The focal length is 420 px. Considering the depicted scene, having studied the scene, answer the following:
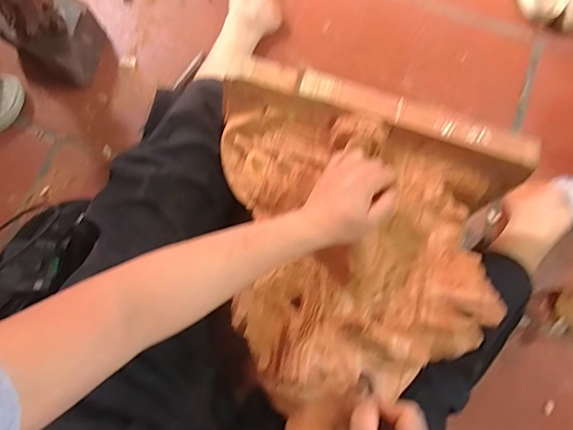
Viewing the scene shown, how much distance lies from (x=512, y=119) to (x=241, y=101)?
519mm

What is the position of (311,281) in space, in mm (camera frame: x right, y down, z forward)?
(29, 83, 546)

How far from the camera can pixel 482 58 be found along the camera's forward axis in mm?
814

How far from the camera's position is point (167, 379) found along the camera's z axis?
57.7 cm

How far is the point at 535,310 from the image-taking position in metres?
0.754

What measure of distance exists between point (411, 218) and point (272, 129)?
0.702ft

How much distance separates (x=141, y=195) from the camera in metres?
0.539

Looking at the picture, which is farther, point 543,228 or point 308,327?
point 543,228

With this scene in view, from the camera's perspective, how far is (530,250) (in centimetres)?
71.7

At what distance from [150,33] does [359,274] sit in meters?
0.601

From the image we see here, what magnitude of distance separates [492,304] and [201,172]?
1.323ft

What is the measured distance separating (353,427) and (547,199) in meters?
0.524

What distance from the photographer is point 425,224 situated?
0.551 meters

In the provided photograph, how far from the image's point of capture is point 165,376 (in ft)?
1.893

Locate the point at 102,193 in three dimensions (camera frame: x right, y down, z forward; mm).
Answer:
(-262, -31, 566)

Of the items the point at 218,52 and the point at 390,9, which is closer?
the point at 218,52

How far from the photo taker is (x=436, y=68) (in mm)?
804

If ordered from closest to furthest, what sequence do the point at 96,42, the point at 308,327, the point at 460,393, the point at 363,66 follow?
the point at 308,327, the point at 460,393, the point at 96,42, the point at 363,66

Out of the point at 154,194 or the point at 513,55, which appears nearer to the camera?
the point at 154,194

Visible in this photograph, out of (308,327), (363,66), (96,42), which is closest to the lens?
(308,327)

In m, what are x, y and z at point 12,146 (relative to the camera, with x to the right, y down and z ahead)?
(-0.502, -0.124, 0.703)

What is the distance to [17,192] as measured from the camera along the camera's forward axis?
2.302 feet

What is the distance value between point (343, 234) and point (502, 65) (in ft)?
1.891
